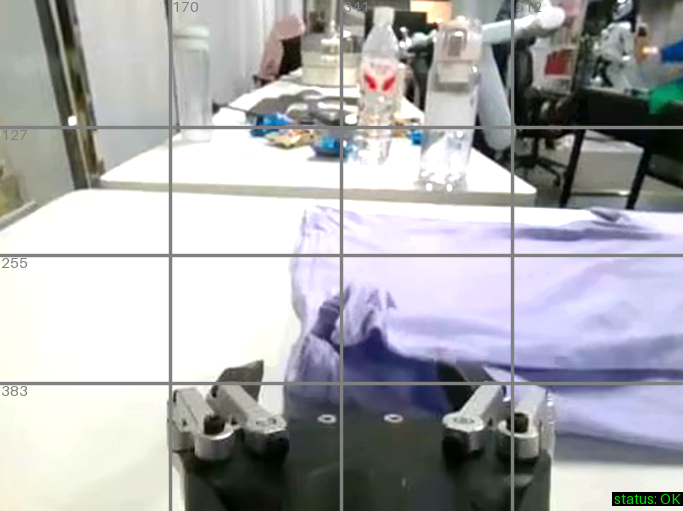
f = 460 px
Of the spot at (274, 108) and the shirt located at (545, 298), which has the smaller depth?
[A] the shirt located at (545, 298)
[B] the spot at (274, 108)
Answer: A
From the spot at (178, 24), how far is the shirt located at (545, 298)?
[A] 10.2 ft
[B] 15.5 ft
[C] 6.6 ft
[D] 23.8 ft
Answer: A
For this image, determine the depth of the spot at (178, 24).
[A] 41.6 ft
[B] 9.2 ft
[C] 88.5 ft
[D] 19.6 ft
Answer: B
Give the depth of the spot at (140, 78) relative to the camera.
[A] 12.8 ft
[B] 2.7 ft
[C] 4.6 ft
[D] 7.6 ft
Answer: D
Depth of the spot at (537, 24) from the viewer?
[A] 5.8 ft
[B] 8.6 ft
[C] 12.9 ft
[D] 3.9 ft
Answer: A
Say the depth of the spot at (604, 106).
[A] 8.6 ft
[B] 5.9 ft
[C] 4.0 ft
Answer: A
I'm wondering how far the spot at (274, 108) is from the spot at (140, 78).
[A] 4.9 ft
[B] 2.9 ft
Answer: A
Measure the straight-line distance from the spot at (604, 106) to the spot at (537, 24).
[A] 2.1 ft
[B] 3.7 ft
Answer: B
